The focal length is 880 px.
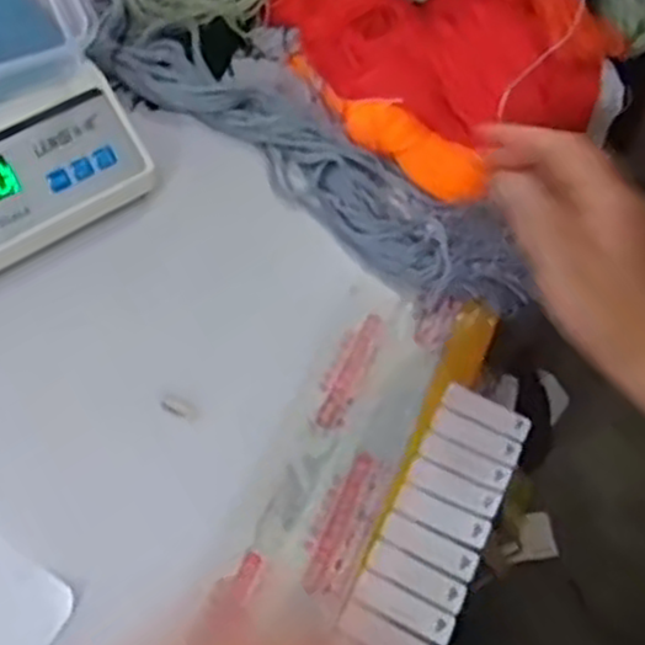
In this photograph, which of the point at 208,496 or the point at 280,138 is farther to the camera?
the point at 280,138

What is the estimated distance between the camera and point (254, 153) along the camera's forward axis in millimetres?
591

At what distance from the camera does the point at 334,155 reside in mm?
583

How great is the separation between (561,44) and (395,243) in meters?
0.157

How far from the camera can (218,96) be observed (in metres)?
0.599

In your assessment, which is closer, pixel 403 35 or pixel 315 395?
pixel 315 395

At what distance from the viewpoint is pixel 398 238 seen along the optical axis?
54.5cm

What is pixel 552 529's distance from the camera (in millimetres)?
1108

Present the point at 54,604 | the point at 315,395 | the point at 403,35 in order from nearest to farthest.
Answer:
the point at 54,604, the point at 315,395, the point at 403,35

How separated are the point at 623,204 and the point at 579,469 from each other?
2.391ft

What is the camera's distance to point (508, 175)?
1.484ft

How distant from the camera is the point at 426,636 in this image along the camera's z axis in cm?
45.2

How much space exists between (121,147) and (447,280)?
0.220m

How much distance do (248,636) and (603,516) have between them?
0.744 m

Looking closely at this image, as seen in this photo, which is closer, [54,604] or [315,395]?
[54,604]

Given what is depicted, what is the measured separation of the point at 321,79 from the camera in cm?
60.5

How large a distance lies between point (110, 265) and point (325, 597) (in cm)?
23.6

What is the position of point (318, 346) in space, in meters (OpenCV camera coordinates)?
(-0.003, 0.013, 0.537)

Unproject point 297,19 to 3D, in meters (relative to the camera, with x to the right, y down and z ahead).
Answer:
(-0.018, -0.214, 0.599)

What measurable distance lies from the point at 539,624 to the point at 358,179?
2.217 ft

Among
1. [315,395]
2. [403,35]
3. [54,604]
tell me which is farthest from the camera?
[403,35]

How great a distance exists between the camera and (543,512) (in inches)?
43.80

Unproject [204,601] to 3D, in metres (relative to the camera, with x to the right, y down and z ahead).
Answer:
(-0.059, 0.136, 0.450)
